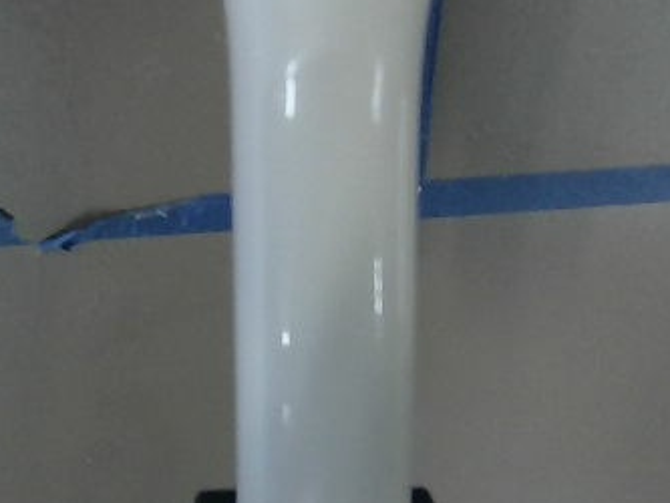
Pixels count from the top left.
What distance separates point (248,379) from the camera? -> 4.9 in.
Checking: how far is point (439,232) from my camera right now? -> 8.4 in.
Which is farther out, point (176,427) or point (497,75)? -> Point (176,427).
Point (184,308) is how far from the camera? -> 8.4 in.
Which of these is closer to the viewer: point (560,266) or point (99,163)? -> Point (99,163).
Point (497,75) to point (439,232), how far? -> 1.5 in.
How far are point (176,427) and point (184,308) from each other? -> 1.5 in.
